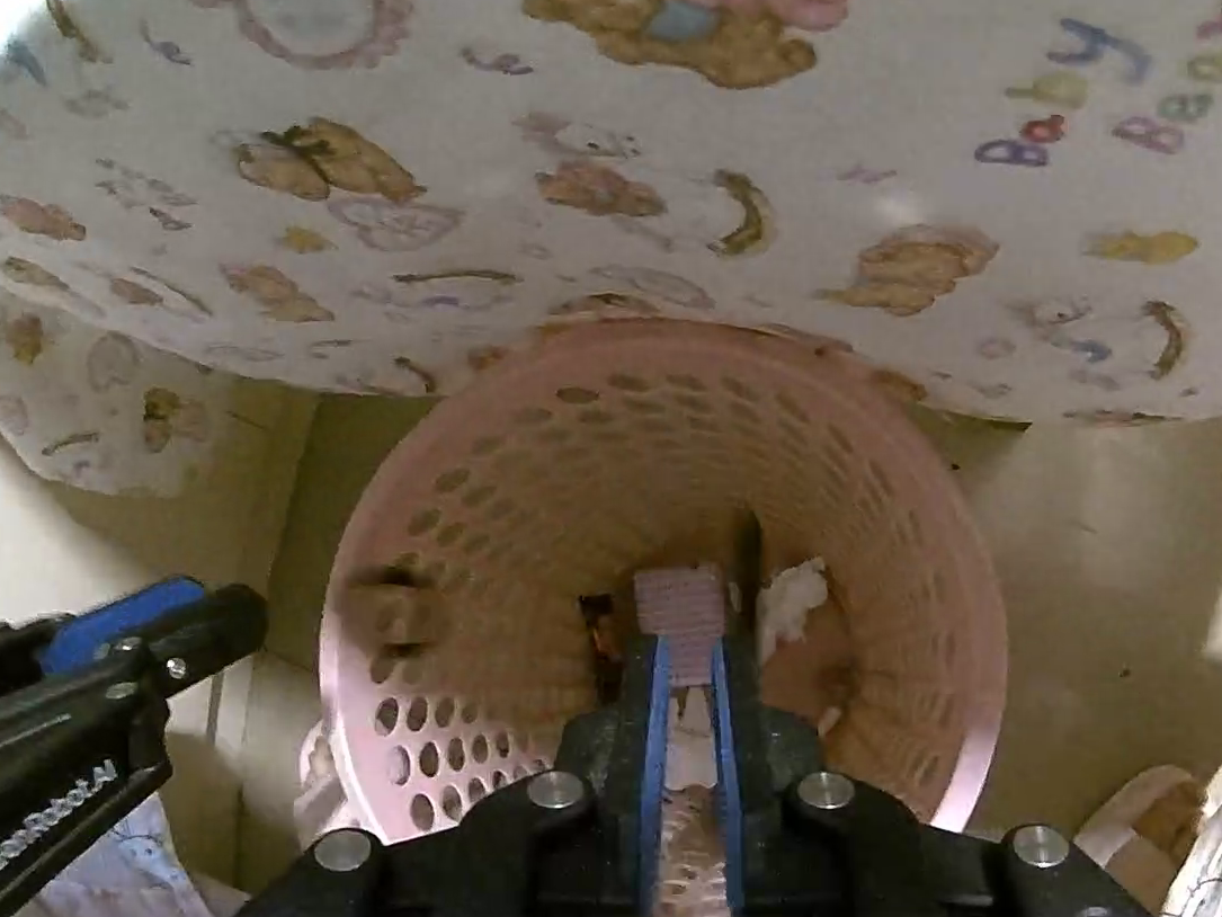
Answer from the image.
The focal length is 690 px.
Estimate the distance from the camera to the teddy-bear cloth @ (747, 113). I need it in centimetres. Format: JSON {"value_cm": 7.5}
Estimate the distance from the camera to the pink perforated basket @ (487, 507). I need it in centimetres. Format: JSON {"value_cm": 29.4}
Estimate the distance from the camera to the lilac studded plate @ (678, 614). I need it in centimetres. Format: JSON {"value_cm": 40.4}
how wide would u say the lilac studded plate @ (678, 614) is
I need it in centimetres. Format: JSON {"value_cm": 5.1}
